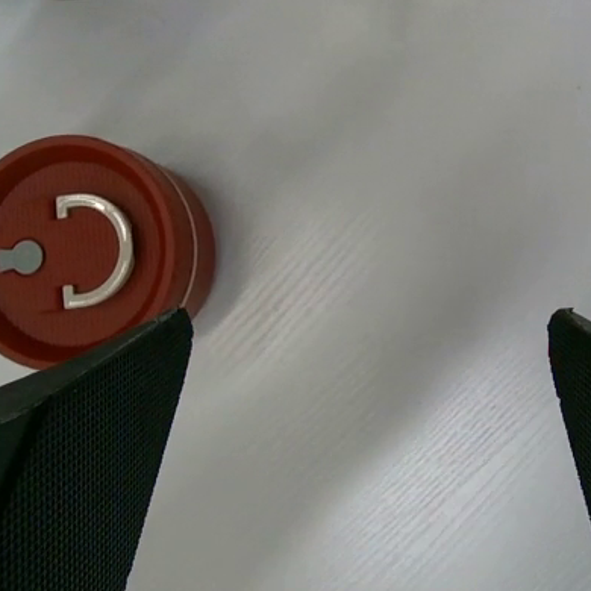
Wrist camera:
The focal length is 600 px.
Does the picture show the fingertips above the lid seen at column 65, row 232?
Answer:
no
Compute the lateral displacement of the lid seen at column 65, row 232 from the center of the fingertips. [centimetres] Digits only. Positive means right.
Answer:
-14.7
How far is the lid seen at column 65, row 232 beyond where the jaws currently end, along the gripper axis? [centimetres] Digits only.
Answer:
10.6
